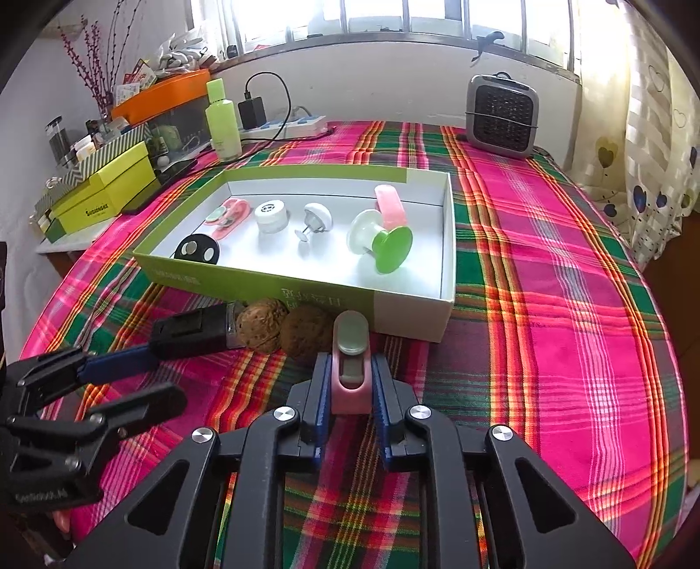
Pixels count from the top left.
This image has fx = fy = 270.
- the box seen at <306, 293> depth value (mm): 138
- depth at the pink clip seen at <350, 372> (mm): 112
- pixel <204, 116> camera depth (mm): 528
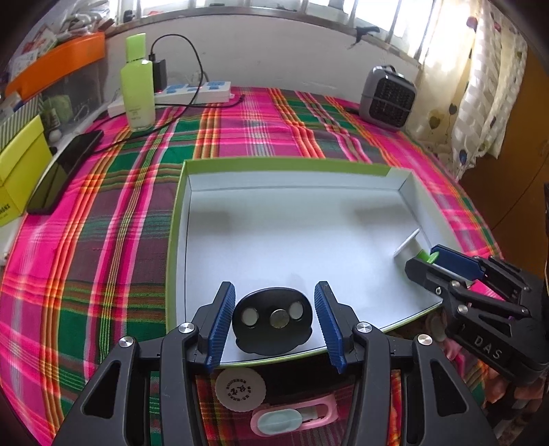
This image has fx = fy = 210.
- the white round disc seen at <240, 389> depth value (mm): 86
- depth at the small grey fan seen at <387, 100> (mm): 319
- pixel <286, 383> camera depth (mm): 105
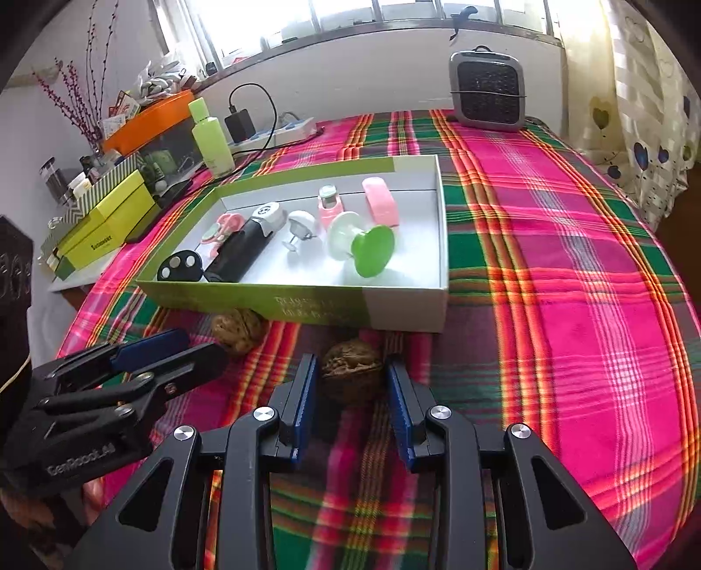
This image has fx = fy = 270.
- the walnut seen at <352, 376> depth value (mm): 108
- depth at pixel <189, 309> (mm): 189
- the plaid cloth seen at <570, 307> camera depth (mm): 121
